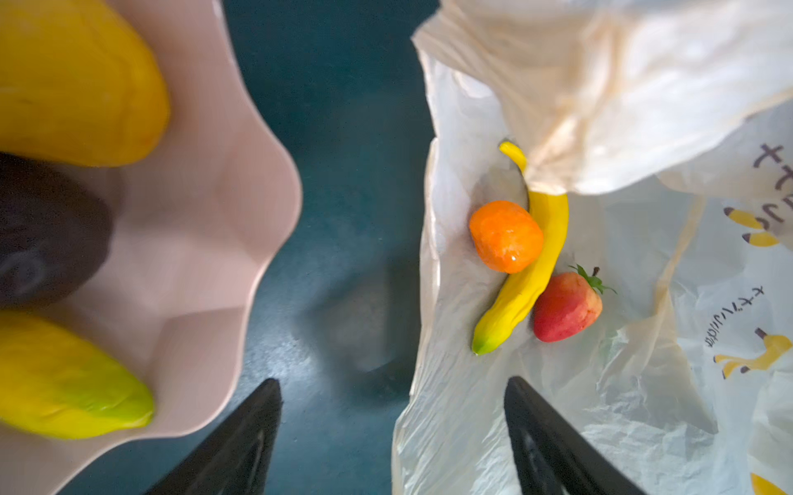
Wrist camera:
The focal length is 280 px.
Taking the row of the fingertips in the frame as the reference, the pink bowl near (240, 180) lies above it.
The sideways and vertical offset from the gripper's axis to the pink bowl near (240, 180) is 74 mm to the left and 52 mm up.
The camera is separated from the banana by 111 mm.
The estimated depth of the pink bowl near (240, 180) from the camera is 136 mm.
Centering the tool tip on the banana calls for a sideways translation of 131 mm to the left.
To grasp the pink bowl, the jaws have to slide left.
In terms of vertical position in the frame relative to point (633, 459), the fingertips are further up.
